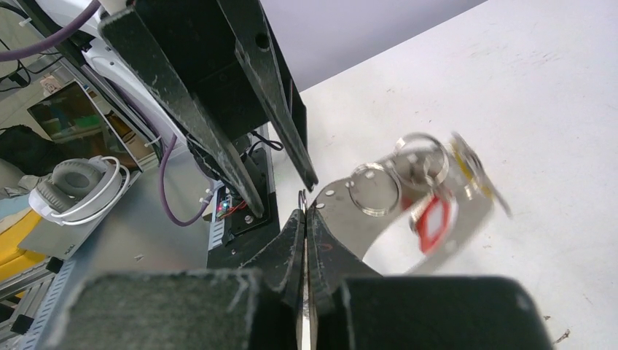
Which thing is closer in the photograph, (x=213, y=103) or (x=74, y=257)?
(x=213, y=103)

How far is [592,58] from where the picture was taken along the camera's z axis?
1.450ft

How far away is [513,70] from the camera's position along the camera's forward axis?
1.621ft

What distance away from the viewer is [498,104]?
18.00 inches

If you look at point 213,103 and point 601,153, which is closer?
point 213,103

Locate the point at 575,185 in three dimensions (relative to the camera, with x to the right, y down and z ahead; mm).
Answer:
(282, 8, 331)

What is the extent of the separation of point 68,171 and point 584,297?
0.947 m

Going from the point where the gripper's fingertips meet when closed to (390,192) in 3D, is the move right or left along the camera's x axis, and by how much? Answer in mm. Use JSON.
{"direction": "right", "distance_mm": 39}

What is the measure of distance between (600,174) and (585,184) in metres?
0.018

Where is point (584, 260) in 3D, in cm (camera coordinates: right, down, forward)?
(24.9, 7.5, 28.2)

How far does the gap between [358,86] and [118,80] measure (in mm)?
431

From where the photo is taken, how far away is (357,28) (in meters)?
0.726

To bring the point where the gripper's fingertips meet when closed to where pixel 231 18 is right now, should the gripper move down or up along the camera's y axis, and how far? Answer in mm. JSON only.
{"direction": "up", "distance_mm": 101}

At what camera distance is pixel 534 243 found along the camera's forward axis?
1.013 ft

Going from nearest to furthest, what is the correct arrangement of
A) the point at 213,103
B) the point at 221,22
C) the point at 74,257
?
the point at 221,22 → the point at 213,103 → the point at 74,257

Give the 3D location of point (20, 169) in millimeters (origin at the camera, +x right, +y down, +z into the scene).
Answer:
(-2255, -63, 2433)

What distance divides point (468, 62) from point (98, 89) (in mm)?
751

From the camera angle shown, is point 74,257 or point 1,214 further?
point 1,214

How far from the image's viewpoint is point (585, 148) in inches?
13.97

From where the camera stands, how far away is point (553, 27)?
52.5 centimetres

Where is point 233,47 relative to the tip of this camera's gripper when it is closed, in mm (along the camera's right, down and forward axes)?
(-43, -94, 33)

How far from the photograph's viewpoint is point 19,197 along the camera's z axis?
7.135 feet

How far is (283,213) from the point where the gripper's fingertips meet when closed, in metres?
0.342

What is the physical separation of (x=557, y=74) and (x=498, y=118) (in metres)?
0.116

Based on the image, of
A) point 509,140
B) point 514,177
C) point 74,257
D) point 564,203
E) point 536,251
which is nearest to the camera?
point 536,251

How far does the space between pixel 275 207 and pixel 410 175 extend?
14.91 inches

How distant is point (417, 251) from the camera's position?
1.162 ft
